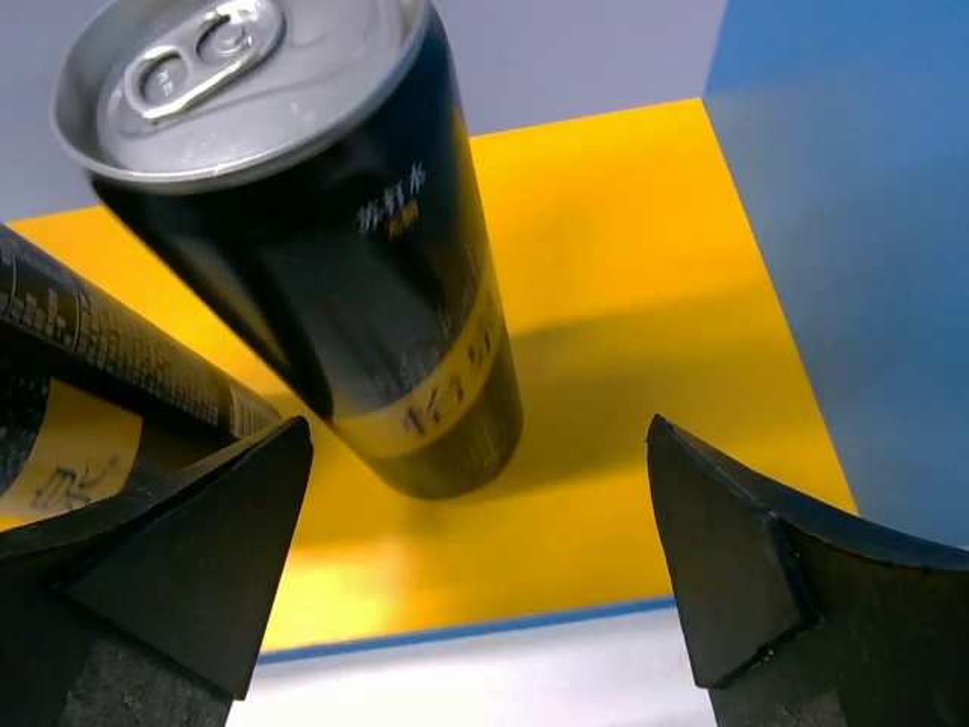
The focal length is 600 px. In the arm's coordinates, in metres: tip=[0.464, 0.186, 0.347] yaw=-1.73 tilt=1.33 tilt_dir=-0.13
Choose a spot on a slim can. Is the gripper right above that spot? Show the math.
Slim can: pixel (280, 147)
Going straight down, the gripper lands at: (505, 491)
Offset right in the picture: about -0.011 m
Offset up in the picture: about 0.010 m
Picture right, in the arm's axes = (cos(yaw), sin(yaw)) = (cos(-1.73), sin(-1.73)) = (-0.159, -0.987)
Picture up, in the arm's axes = (-sin(yaw), cos(yaw)) = (0.987, -0.159)
Move = offset right * picture right + offset up * picture up = -0.011 * (-0.159, -0.987) + 0.010 * (0.987, -0.159) = (0.012, 0.009) m
New position = tip + move = (0.464, 0.186) + (0.012, 0.009) = (0.476, 0.195) m
Length of the move = sqrt(0.012^2 + 0.009^2) = 0.015 m
Lined up (within 0.02 m)? 0.015 < 0.02, so yes
